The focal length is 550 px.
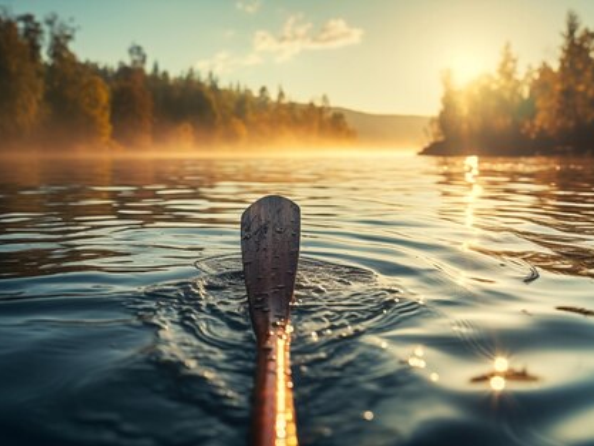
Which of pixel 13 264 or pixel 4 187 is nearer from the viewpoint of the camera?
pixel 13 264

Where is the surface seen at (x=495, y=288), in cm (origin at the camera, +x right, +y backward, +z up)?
(156, -439, -52)

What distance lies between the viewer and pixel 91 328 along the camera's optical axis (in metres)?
3.33

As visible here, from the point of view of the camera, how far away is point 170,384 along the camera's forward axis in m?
2.54

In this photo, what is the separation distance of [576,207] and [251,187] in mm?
8851

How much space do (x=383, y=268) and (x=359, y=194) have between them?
30.4 ft

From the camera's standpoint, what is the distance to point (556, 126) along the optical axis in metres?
62.4

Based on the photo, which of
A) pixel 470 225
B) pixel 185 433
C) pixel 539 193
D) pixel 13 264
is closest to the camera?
pixel 185 433

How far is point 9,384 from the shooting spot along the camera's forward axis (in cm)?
252

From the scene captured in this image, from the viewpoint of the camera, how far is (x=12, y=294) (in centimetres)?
408

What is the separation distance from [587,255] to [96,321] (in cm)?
477

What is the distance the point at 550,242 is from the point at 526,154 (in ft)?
207

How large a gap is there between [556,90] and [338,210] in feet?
200

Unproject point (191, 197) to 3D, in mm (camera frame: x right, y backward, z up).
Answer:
(-2509, -12945, 609)

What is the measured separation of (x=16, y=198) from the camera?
1176 centimetres

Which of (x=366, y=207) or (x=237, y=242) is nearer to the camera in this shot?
(x=237, y=242)

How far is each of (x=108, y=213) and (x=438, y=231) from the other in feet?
18.4

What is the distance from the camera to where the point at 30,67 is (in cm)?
5930

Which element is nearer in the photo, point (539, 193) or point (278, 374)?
point (278, 374)

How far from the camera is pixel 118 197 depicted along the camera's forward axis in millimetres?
12552

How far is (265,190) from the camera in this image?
1518cm

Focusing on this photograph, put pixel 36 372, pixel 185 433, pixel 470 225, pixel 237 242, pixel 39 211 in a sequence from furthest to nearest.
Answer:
pixel 39 211
pixel 470 225
pixel 237 242
pixel 36 372
pixel 185 433

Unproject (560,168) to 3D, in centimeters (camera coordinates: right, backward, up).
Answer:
(1330, -2812, 274)
